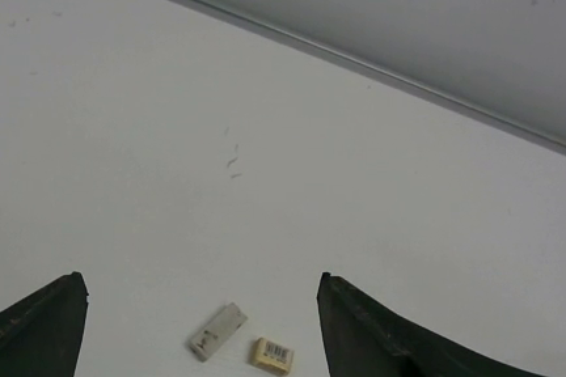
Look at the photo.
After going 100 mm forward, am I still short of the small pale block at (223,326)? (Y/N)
Y
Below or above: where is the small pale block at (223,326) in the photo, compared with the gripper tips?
below
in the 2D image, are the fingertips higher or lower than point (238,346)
higher
